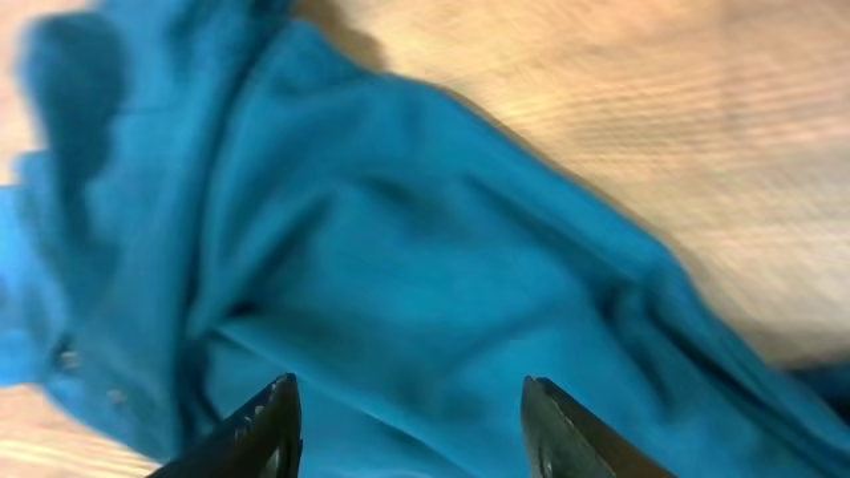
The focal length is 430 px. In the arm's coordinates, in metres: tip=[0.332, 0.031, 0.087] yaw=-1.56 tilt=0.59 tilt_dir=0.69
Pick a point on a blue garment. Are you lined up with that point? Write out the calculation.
Blue garment: at (275, 219)
Spot straight below the gripper: (497, 334)
Gap right in the picture ≈ -0.095 m
Gap up in the picture ≈ 0.044 m
Picture right, in the arm's axes = (cos(yaw), sin(yaw)) = (cos(-1.56), sin(-1.56)) = (0.011, -1.000)
Picture up, in the arm's axes = (-sin(yaw), cos(yaw)) = (1.000, 0.011)
Move = gap right * picture right + gap up * picture up = -0.095 * (0.011, -1.000) + 0.044 * (1.000, 0.011) = (0.043, 0.095) m
New position = tip + move = (0.332, 0.031) + (0.043, 0.095) = (0.375, 0.126) m
Distance to move = sqrt(0.043^2 + 0.095^2) = 0.104 m
Lined up (within 0.02 m)? 0.104 >= 0.02, so no
